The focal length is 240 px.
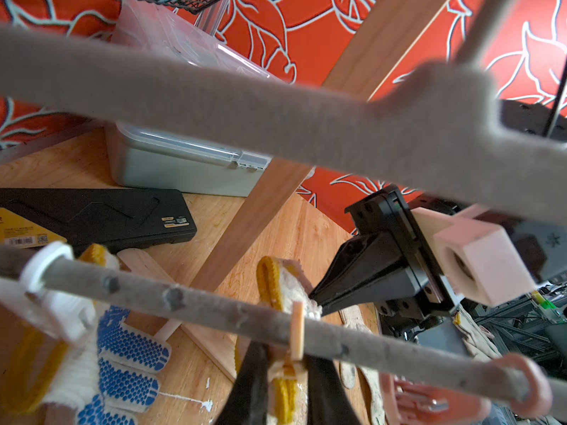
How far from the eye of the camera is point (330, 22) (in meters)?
0.550

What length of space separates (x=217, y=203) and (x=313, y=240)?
10.74 inches

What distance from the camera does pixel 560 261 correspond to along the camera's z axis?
4.64 inches

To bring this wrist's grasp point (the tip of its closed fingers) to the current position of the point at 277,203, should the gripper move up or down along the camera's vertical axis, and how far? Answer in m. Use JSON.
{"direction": "up", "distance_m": 0.055}

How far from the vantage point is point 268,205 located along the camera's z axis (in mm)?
199

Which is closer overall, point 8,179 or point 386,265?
point 386,265

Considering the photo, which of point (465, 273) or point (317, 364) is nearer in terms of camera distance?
point (317, 364)

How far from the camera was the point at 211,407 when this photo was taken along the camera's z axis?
0.934ft

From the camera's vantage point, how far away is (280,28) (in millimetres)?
571

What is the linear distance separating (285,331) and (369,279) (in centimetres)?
12.8

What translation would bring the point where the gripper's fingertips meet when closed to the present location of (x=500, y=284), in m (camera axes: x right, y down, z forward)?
(0.108, -0.014, 0.023)

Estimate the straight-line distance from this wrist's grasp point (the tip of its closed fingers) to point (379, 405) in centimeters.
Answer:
46.7

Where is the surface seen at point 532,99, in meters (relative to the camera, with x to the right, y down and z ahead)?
(0.609, -0.260, 0.573)

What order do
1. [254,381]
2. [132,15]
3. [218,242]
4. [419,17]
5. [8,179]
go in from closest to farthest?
[254,381], [419,17], [218,242], [8,179], [132,15]

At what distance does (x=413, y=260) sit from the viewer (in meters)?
0.191

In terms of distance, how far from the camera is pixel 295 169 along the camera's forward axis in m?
0.175

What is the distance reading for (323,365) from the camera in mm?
75

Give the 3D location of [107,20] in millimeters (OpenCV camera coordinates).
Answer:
(-262, -266, 346)

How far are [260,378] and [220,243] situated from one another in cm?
17.7

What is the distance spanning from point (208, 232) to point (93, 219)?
171 mm

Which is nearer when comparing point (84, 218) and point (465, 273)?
point (465, 273)

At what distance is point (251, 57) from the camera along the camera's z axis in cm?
61.2

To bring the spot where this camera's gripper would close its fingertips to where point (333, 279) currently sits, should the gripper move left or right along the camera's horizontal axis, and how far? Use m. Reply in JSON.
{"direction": "right", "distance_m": 0.041}

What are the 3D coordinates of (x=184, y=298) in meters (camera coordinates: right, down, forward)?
(-0.036, 0.029, 0.088)

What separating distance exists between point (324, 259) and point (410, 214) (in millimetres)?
431

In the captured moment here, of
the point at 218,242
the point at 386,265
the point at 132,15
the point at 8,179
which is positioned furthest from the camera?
the point at 132,15

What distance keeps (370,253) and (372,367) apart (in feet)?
0.384
